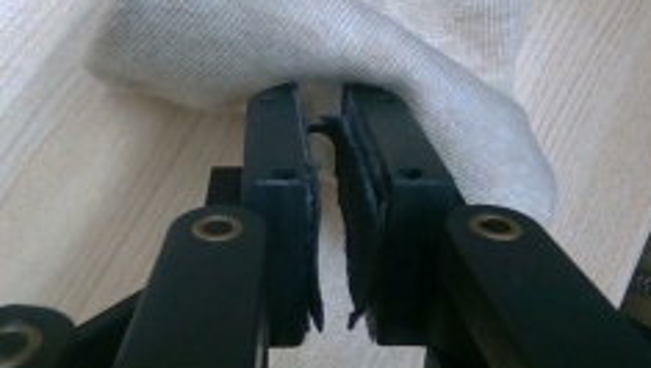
Work out how far pixel (408,286) is from the camera's viewpoint. In cm, please.

6.9

Which is the closer of the two, the cloth near (342,6) or pixel (67,286)?

cloth near (342,6)

Compute the norm of the vector from pixel (253,145) to the cloth near (342,6). In cm, please.

2.6

How far is pixel (67,286) to pixel (430,175), in cm?

8.8

What distance separates pixel (408,286) from pixel (62,233), in cm?

8.3

What's the distance from my viewpoint to pixel (430,175), in cm?

6.5

What is the distance between the camera and pixel (62,233), in cm?

12.2

How far from the camera would you say pixel (12,233) is, in cm?

11.9

